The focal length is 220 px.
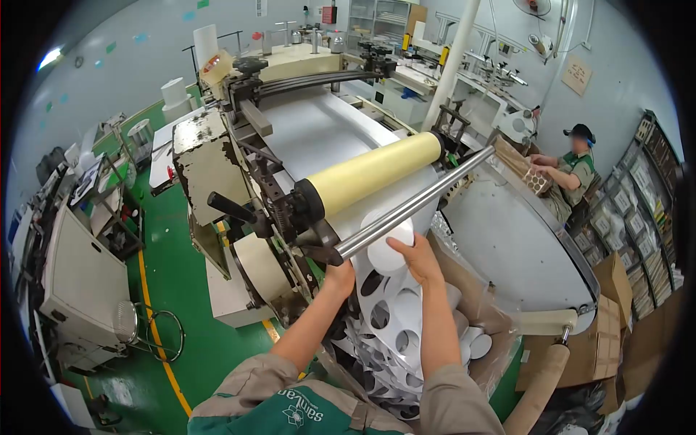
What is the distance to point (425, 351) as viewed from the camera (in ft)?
1.102

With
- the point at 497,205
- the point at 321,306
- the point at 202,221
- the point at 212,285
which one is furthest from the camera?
the point at 212,285

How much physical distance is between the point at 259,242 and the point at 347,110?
533 millimetres

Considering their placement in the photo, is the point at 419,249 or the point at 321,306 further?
the point at 419,249

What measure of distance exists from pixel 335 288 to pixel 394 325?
0.326m

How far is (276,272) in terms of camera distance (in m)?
0.408

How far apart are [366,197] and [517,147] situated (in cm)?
176.2

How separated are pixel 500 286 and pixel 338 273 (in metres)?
0.725

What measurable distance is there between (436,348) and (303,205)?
35.0cm

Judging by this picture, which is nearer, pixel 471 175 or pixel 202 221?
pixel 202 221

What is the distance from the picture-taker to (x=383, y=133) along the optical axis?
65.0 centimetres

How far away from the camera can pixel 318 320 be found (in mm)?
356

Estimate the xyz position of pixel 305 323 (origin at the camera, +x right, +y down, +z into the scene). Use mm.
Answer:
(-75, 176, 345)

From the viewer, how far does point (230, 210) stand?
315 mm

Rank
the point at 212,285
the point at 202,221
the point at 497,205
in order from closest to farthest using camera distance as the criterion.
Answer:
the point at 202,221, the point at 497,205, the point at 212,285

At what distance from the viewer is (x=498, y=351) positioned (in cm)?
56.7

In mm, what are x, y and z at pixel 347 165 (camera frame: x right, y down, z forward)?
(-4, -106, 432)

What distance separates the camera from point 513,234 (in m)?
0.624

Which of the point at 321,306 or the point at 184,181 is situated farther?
the point at 184,181

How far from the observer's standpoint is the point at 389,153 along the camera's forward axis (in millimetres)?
482

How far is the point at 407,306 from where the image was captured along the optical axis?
25.76 inches

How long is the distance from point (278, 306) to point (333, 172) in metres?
0.417

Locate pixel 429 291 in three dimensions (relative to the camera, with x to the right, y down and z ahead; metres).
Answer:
(0.145, 0.130, 0.371)
